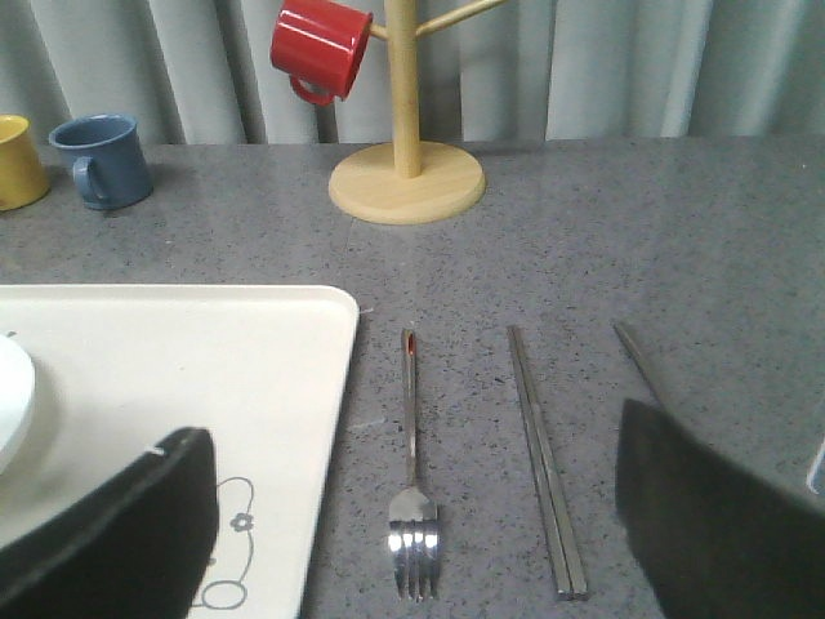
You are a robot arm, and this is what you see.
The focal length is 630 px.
For a person standing where the camera is and facing the same way, which hand, left or right, is farther from the tray located at (138, 361)?
right
Which side edge, left or right, could the tray located at (138, 361) reach with the shorter sideways trip?
left
